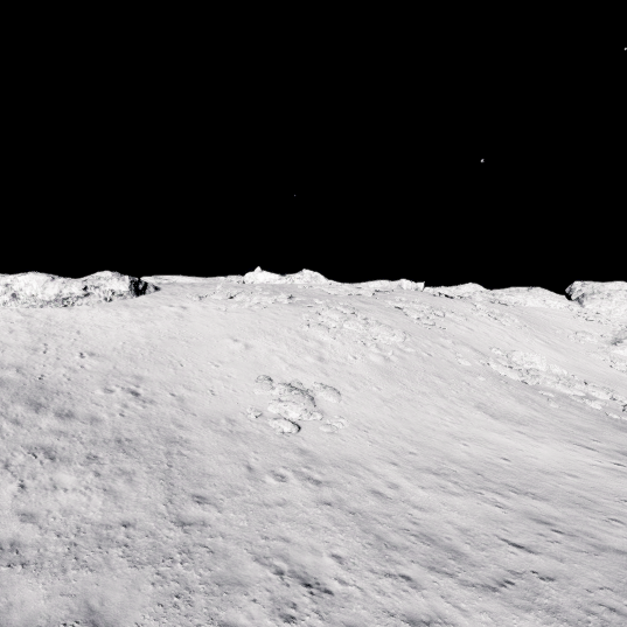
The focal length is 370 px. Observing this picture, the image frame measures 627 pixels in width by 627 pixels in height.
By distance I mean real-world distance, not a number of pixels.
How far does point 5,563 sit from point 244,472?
6.32m

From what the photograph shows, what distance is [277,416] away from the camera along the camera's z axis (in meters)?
16.5

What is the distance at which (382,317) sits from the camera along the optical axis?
33180mm

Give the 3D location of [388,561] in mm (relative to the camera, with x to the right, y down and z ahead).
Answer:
(1821, 6134, 9277)

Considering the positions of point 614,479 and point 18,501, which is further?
point 614,479

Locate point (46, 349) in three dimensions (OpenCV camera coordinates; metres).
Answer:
(-14.15, 1.95, 18.98)

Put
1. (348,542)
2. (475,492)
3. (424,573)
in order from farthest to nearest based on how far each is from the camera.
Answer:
(475,492)
(348,542)
(424,573)

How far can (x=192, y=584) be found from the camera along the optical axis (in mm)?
7621

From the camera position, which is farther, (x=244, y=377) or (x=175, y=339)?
(x=175, y=339)

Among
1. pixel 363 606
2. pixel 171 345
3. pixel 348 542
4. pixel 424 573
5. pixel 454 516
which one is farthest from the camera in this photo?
pixel 171 345

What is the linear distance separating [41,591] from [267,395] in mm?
11789

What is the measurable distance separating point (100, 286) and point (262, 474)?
24.0 meters

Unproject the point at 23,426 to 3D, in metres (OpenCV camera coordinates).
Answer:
(-9.88, 3.88, 12.17)

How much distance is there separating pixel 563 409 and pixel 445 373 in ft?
23.1

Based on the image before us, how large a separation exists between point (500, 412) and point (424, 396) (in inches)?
162

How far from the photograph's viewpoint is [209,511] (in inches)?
393

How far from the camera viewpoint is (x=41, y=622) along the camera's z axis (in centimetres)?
624

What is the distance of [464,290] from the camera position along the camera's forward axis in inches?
2255

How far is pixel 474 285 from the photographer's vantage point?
5803 centimetres

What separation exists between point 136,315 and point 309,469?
1965cm

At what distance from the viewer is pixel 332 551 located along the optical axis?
365 inches

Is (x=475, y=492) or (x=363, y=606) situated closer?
(x=363, y=606)

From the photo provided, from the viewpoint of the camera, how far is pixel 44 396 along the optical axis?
1438 centimetres
